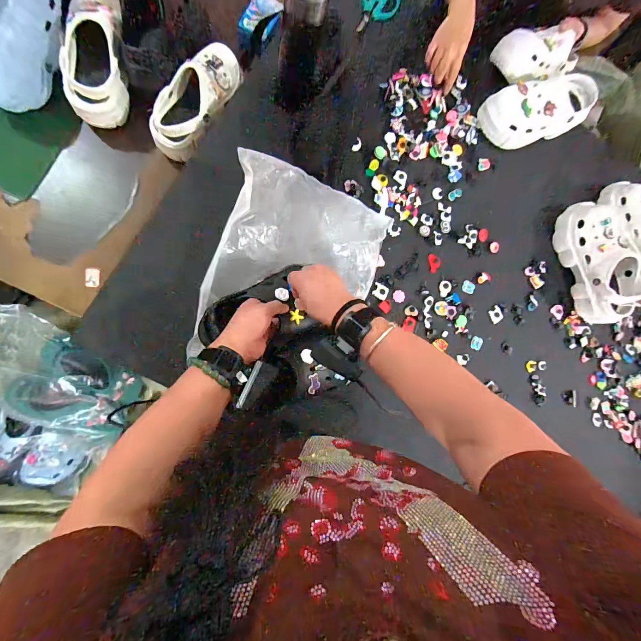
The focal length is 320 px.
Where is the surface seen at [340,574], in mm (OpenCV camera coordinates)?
(12, 155, 194)

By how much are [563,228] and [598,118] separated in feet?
1.916

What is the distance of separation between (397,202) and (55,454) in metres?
1.035

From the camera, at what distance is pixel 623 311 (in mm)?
682

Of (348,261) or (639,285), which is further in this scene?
(639,285)

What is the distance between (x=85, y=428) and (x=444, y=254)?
954 mm

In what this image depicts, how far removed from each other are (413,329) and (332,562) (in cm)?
50.1

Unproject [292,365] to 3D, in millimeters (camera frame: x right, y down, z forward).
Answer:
(-44, 70, 495)

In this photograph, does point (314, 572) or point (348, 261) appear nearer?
point (314, 572)

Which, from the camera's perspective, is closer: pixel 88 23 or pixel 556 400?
pixel 88 23

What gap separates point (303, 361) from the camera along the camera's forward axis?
0.502 metres

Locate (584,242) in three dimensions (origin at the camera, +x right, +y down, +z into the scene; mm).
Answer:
(564, -167, 682)

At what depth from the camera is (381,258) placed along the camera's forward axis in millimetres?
637

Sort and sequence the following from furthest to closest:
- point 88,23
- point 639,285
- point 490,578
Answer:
point 639,285 > point 88,23 > point 490,578

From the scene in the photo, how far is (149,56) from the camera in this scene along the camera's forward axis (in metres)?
0.589

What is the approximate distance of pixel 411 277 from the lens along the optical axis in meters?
0.655

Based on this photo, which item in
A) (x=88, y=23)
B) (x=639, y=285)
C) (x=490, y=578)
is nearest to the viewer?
(x=490, y=578)

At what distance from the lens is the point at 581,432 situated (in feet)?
2.358

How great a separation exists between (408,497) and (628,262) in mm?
776

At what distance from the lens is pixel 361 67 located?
0.660 m

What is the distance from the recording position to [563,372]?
2.327ft

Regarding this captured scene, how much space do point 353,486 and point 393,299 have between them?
44.1 centimetres

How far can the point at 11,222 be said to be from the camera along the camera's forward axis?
0.602 metres
